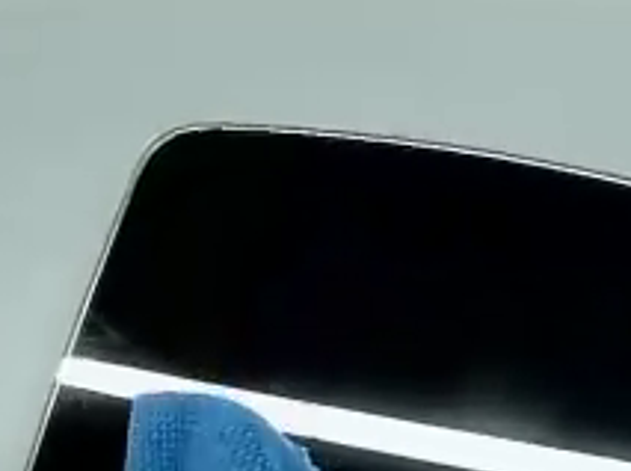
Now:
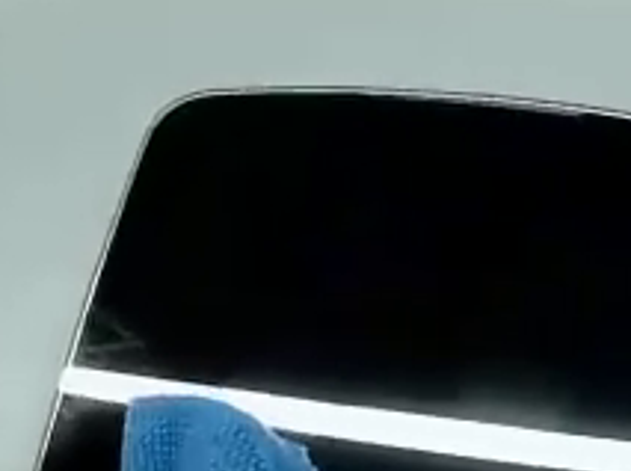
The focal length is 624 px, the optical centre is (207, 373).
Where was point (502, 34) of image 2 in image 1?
[511, 79]
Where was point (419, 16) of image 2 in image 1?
[428, 53]
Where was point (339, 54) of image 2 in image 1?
[345, 88]
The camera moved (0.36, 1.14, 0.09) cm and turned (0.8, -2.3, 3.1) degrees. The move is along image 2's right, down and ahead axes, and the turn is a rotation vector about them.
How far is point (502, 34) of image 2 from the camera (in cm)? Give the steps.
Same point in image 1: (511, 79)
Lens distortion: too large to triangulate
Estimated depth ≈ 15.5 cm
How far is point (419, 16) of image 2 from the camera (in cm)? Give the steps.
Same point in image 1: (428, 53)
Lens distortion: too large to triangulate
Estimated depth ≈ 16.8 cm
